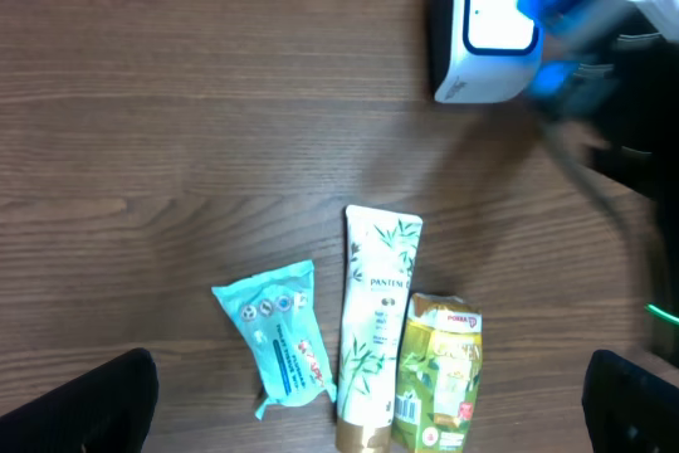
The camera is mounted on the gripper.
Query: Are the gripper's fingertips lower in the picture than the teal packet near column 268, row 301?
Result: yes
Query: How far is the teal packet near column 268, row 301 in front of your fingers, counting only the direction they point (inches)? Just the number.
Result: 8
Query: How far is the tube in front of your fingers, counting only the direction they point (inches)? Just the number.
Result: 10
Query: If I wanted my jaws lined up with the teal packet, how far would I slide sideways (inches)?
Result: 3 to the left
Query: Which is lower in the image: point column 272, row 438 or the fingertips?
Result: point column 272, row 438
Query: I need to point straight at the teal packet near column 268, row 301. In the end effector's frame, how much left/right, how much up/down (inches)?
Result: 3 to the left / 5 down
